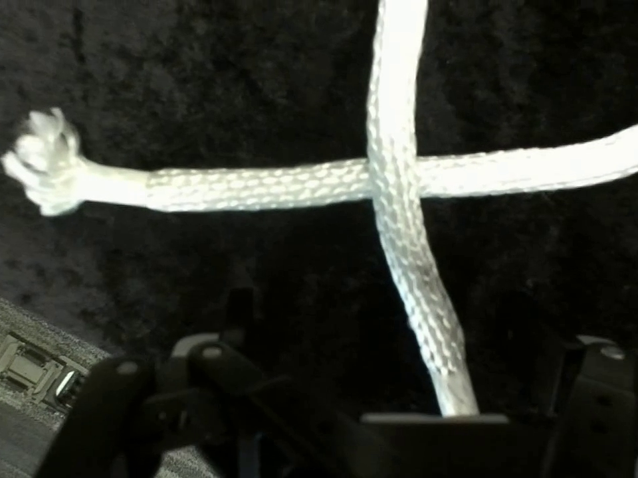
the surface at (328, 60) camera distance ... 15.6 centimeters.
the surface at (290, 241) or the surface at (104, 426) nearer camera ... The surface at (104, 426).
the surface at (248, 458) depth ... 9.7 centimeters.
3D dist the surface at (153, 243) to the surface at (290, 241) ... 4.9 centimeters.
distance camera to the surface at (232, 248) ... 17.1 centimeters.
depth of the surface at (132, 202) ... 15.6 centimeters.
